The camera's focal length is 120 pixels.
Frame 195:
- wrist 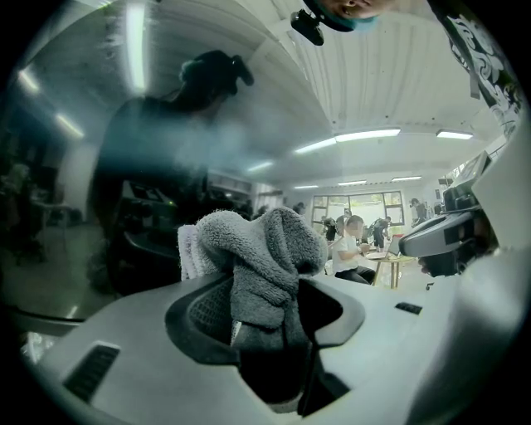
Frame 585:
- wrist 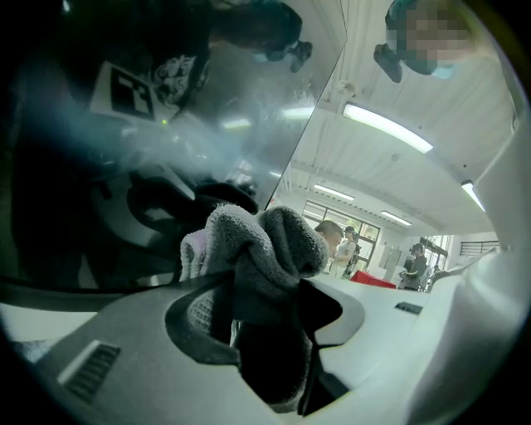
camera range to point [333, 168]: 2.91 meters
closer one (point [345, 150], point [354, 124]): point [354, 124]
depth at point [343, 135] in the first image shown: 1.65 meters
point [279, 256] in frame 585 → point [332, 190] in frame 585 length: 3.90 meters
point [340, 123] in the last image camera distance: 1.62 meters
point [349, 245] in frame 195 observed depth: 1.35 meters
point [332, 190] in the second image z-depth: 3.37 meters
